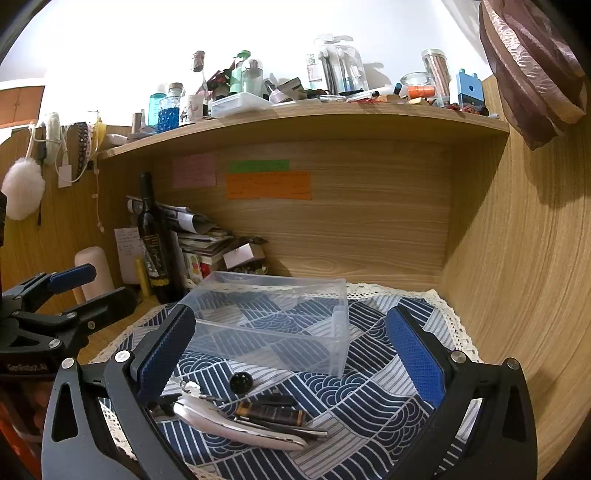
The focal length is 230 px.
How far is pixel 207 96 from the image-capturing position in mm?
319

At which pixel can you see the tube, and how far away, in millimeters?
(270, 412), 208 millimeters

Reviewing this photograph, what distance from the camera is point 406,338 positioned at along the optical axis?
8.2cm

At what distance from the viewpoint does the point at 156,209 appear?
41.7 cm

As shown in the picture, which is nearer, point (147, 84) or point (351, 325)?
point (351, 325)

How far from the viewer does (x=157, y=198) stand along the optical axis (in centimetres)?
59.5

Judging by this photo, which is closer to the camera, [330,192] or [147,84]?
[330,192]

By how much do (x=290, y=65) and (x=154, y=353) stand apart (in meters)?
0.536

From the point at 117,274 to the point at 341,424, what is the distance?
1.870 ft

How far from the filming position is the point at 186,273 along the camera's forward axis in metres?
0.492

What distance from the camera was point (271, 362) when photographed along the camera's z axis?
28.3 centimetres

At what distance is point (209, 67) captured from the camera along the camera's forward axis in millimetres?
455

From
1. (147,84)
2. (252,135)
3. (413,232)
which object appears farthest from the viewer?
(147,84)

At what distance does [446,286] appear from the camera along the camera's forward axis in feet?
1.324

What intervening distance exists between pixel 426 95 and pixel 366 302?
0.392 meters

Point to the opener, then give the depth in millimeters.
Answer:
(240, 428), 170 millimeters

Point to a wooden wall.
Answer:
(517, 277)

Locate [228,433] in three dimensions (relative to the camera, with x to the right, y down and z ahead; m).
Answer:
(-0.063, 0.193, 0.167)

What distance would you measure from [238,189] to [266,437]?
0.493 meters

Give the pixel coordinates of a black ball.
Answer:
(241, 381)

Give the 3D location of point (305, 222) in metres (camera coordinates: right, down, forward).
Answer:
(0.036, -0.049, 0.507)
